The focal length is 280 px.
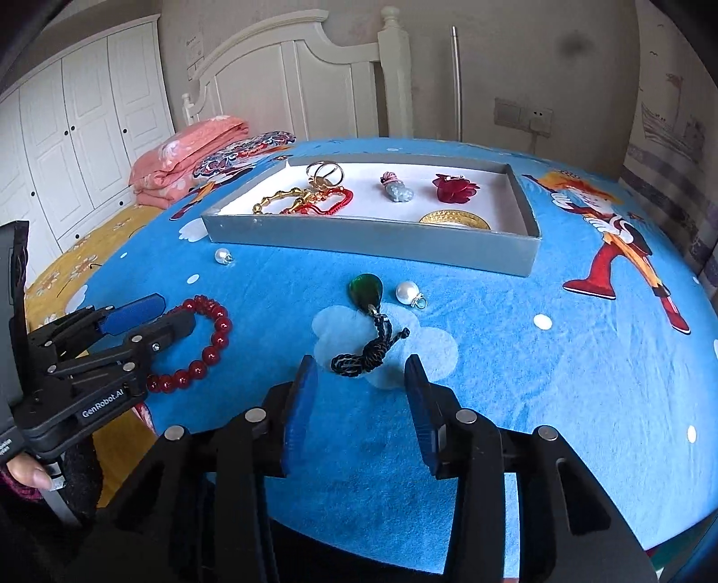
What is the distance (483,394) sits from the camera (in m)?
0.115

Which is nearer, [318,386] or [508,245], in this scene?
[318,386]

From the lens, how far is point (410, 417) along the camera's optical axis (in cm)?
11.3

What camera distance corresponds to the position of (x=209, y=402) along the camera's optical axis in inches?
4.92

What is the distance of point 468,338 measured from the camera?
13.9cm

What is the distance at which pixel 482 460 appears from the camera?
56mm

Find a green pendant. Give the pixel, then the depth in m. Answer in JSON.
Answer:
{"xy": [366, 289], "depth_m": 0.167}

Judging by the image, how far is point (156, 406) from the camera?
122 mm

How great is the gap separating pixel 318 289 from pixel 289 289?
0.021 metres

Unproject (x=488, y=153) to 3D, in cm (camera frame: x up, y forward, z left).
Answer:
(25.0, 40.0, -22.2)

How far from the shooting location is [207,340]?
0.158m

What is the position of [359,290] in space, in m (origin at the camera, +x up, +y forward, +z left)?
(0.003, 0.168, 0.001)

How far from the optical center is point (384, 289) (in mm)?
174

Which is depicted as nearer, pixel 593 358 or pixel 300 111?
pixel 593 358

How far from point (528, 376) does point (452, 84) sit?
851mm

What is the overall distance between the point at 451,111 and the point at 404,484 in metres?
0.899

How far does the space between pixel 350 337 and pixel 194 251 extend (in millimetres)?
205

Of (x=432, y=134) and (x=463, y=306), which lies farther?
(x=432, y=134)
